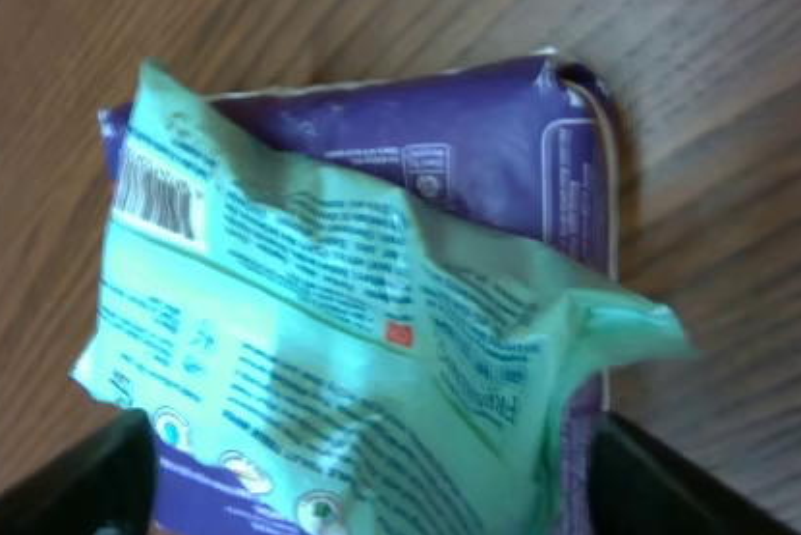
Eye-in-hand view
Q1. Robot, how far are your fingertips from the purple packet at (487, 138)?
Options: 5.0 in | 2.8 in
A1. 2.8 in

Q2. gap between jaw tips and the green packet at (359, 340)?
Options: 1.9 in | 3.4 in | 1.1 in
A2. 1.1 in

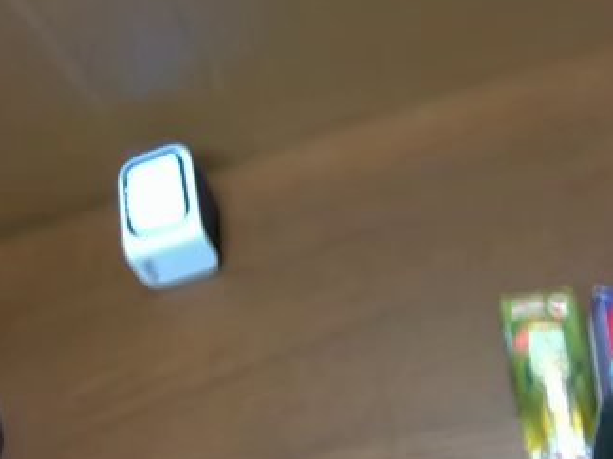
Q3. Robot, how far are your fingertips from the green packet at (541, 319)?
Options: 6.1 in | 9.8 in | 15.8 in
A3. 15.8 in

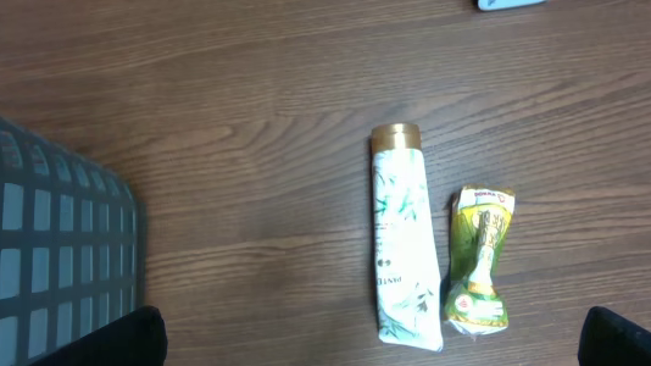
Q4. Robot, how far are your fingertips from the packet at (483, 206)?
Options: 5.9 in | 8.2 in | 11.5 in
A4. 11.5 in

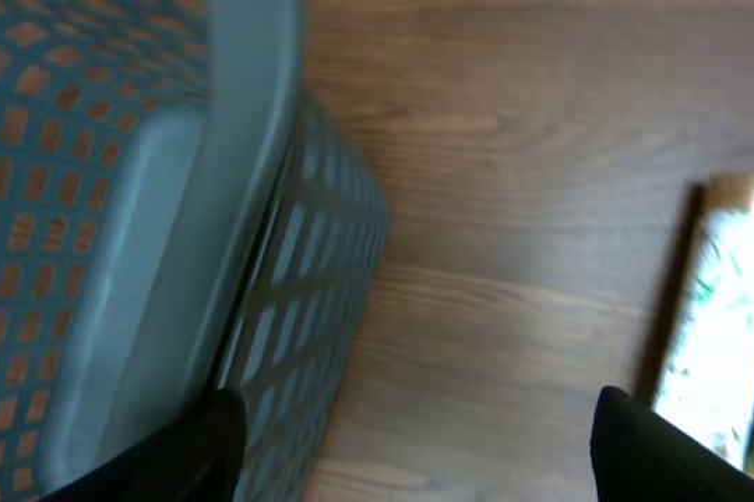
Q5. Robot, how far are your fingertips from the gold cap at (753, 193)?
Options: 6.2 in | 20.1 in | 3.5 in | 11.2 in
A5. 11.2 in

